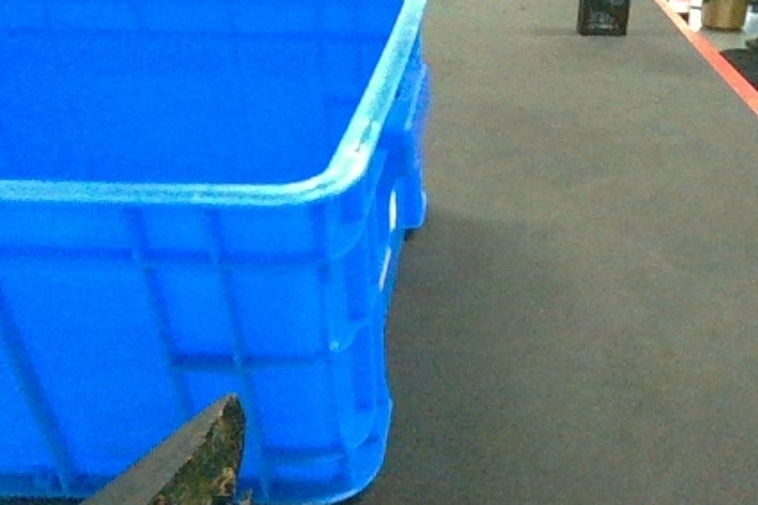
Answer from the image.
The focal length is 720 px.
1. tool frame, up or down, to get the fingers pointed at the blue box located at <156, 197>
down
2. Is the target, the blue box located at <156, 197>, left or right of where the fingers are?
left
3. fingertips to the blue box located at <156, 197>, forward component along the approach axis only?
about 140mm
